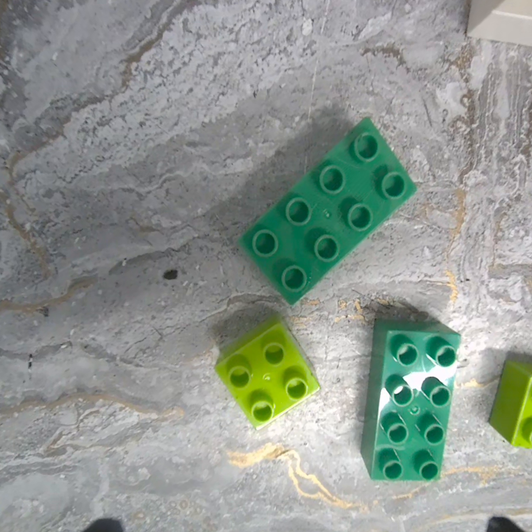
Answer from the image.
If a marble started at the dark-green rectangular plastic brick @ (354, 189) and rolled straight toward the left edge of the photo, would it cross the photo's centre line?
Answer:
yes
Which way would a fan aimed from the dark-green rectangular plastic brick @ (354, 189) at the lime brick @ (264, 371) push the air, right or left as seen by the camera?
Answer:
left
